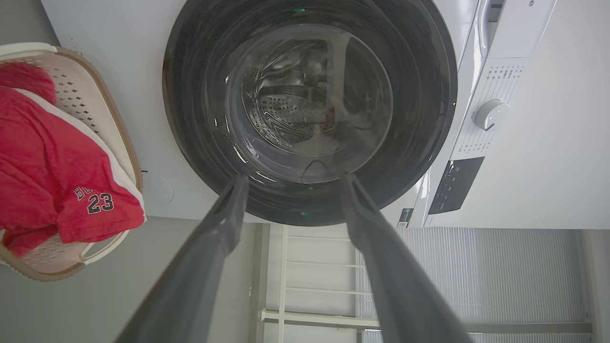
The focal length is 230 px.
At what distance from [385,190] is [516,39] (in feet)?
1.097

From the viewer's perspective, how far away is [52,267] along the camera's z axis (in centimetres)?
31.0

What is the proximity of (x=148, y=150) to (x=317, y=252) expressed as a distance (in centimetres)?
178.0

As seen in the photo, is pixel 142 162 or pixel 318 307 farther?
pixel 318 307

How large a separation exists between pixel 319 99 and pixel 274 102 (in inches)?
3.60

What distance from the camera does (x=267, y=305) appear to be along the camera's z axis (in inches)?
72.56

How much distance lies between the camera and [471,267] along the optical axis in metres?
1.899

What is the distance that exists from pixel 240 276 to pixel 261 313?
532mm

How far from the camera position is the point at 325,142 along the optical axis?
501mm

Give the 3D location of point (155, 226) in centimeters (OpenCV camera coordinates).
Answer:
(-45.9, 19.4, 71.7)

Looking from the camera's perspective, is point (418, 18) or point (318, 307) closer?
point (418, 18)

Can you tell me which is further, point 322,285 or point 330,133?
point 322,285

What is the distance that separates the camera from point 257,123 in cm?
49.4

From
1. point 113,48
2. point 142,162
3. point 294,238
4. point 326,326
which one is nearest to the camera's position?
point 113,48

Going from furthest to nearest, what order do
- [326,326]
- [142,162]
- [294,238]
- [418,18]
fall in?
[294,238] → [326,326] → [142,162] → [418,18]

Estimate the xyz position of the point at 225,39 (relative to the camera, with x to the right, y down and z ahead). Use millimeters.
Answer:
(-120, -195, 358)

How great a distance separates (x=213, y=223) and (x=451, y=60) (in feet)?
1.335

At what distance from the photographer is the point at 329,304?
1.809 meters

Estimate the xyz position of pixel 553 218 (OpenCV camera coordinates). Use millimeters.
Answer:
(708, 151, 618)

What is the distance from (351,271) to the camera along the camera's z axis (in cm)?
195.4

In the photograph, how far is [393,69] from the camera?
381 mm

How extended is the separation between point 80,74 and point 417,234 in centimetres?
231.5

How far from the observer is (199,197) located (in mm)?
583
